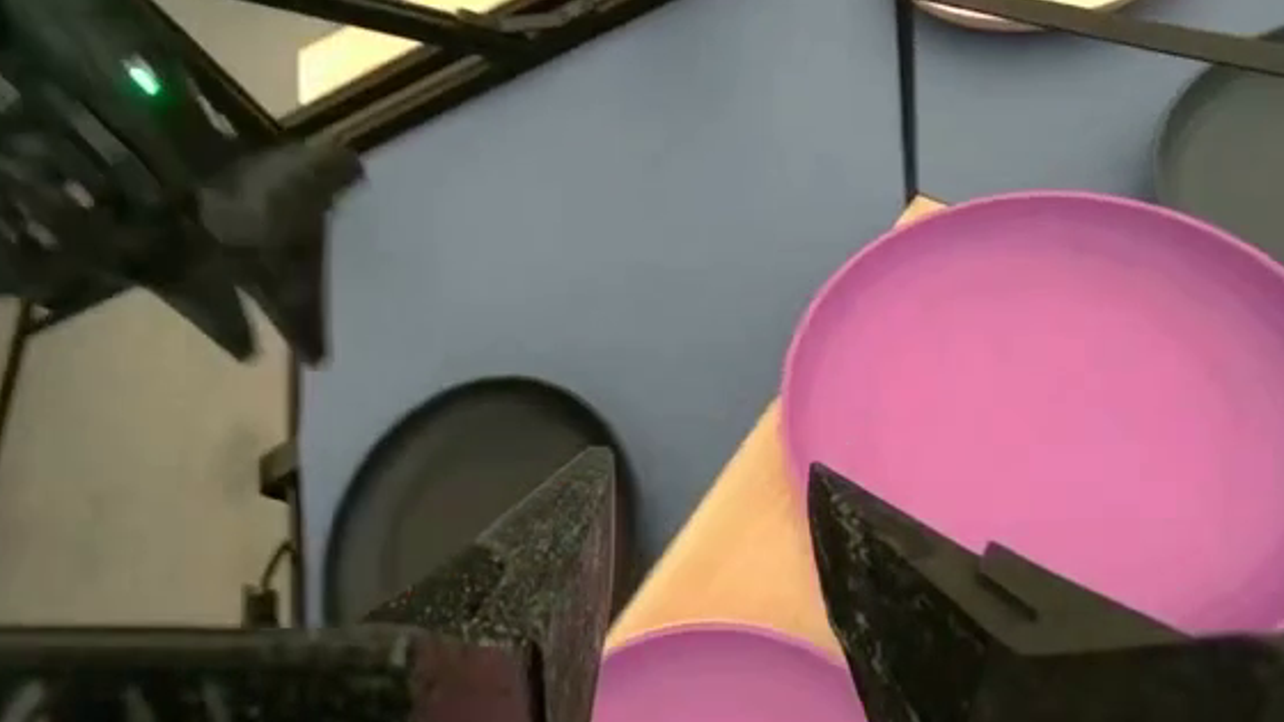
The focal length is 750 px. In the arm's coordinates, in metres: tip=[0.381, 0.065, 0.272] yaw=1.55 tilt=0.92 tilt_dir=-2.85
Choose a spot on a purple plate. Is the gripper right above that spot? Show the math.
Purple plate: pixel (714, 688)
Where the gripper would land: (878, 658)
Error right in the picture ≈ -0.058 m
Error up in the picture ≈ -0.015 m
Picture right, in the arm's axes = (cos(yaw), sin(yaw)) = (cos(1.55), sin(1.55)) = (0.021, 1.000)
Picture up, in the arm's axes = (-sin(yaw), cos(yaw)) = (-1.000, 0.021)
Move = error right × picture right + error up × picture up = -0.058 × (0.021, 1.000) + (-0.015) × (-1.000, 0.021) = (0.014, -0.058) m
New position = tip + move = (0.381, 0.065) + (0.014, -0.058) = (0.395, 0.007) m
Distance to move = √(0.014² + (-0.058)²) = 0.060 m
Lined up (within 0.02 m)? 0.060 ≥ 0.02, so no
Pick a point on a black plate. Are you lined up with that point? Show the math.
Black plate: pixel (491, 434)
Where the gripper would land: (878, 658)
Error right in the picture ≈ -0.202 m
Error up in the picture ≈ 0.131 m
Picture right, in the arm's axes = (cos(yaw), sin(yaw)) = (cos(1.55), sin(1.55)) = (0.021, 1.000)
Picture up, in the arm's axes = (-sin(yaw), cos(yaw)) = (-1.000, 0.021)
Move = error right × picture right + error up × picture up = -0.202 × (0.021, 1.000) + 0.131 × (-1.000, 0.021) = (-0.135, -0.199) m
New position = tip + move = (0.381, 0.065) + (-0.135, -0.199) = (0.246, -0.134) m
Distance to move = √((-0.135)² + (-0.199)²) = 0.240 m
Lined up (within 0.02 m)? 0.240 ≥ 0.02, so no
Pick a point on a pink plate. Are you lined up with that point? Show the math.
Pink plate: pixel (1071, 374)
Where the gripper would land: (878, 658)
Error right in the picture ≈ 0.095 m
Error up in the picture ≈ 0.095 m
Picture right, in the arm's axes = (cos(yaw), sin(yaw)) = (cos(1.55), sin(1.55)) = (0.021, 1.000)
Picture up, in the arm's axes = (-sin(yaw), cos(yaw)) = (-1.000, 0.021)
Move = error right × picture right + error up × picture up = 0.095 × (0.021, 1.000) + 0.095 × (-1.000, 0.021) = (-0.093, 0.097) m
New position = tip + move = (0.381, 0.065) + (-0.093, 0.097) = (0.288, 0.162) m
Distance to move = √((-0.093)² + 0.097²) = 0.134 m
Lined up (within 0.02 m)? 0.134 ≥ 0.02, so no
